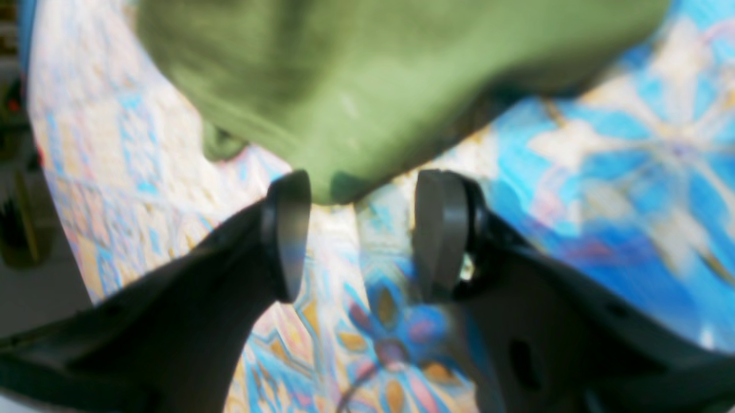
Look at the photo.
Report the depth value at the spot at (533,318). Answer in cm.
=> ~7.0 cm
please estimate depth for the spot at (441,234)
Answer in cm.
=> ~8.2 cm
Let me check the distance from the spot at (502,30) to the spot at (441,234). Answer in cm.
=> ~5.6 cm
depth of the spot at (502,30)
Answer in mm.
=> ~82 mm
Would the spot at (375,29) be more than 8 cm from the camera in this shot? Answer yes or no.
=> yes
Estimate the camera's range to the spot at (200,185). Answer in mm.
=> ~225 mm
